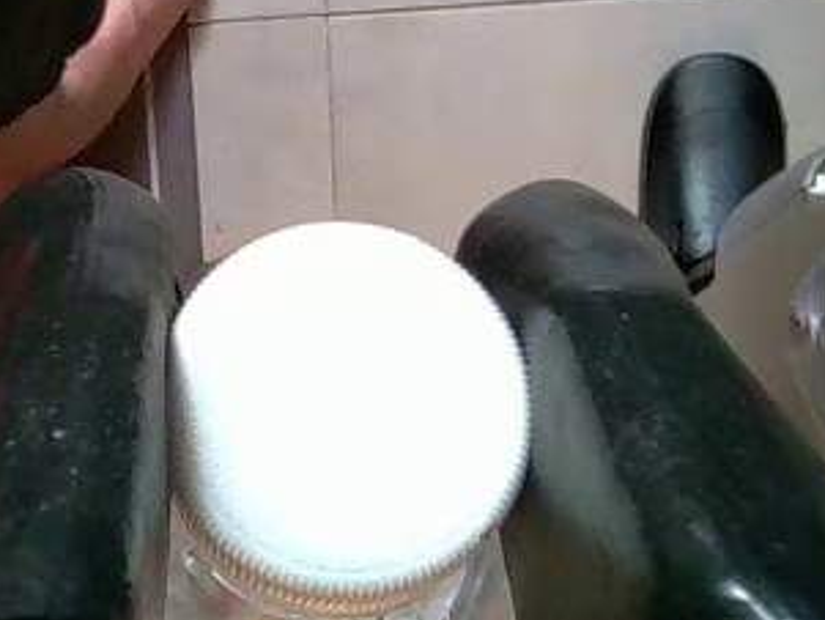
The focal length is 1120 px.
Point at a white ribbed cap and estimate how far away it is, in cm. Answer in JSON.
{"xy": [346, 371], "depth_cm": 7.8}
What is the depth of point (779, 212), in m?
0.321
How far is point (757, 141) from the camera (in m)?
0.587
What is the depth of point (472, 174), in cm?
65.0
